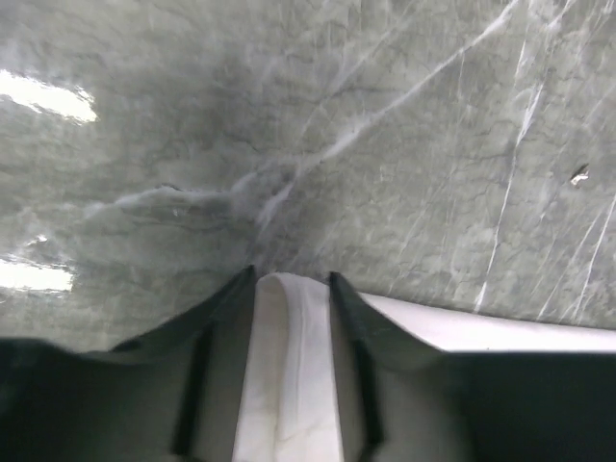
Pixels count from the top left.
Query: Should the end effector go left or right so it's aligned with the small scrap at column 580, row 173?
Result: I'd say right.
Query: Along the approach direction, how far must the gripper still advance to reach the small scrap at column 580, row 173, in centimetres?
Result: Roughly 8.9 centimetres.
